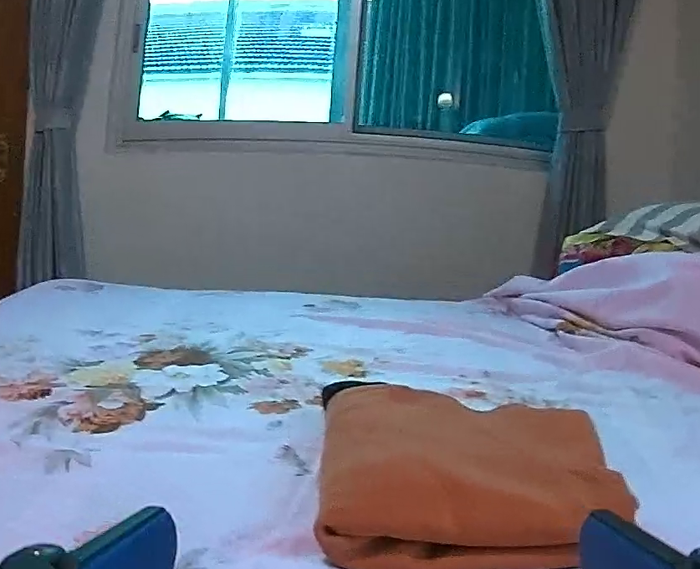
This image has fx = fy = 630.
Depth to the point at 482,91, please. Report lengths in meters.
About 2.21m.
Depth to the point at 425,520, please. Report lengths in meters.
About 0.41m.
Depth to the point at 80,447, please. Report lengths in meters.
About 0.57m.
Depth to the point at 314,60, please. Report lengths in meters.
About 2.19m.
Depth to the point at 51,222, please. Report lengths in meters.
About 1.97m.
